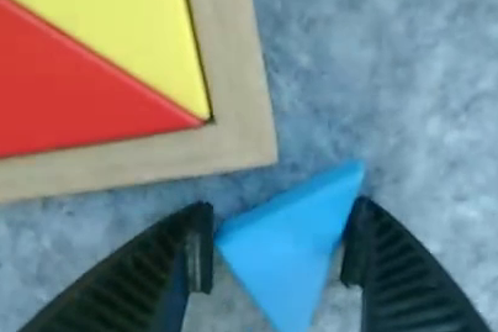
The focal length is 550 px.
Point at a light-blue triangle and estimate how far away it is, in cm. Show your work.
Pixel: (289, 256)
Opposite edges: (230, 218), (330, 256)
Apparent span = sqrt((330 - 230)**2 + (256 - 218)**2) = 107 px
Physical span ~ 2.2 cm
Depth = focal length * physical span / apparent span = 550 * 2.2 / 107 = 11.3 cm
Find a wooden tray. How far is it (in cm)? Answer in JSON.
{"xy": [236, 66], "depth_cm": 9.5}
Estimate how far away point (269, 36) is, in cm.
10.2
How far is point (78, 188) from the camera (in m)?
0.105
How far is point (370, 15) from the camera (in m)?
0.100
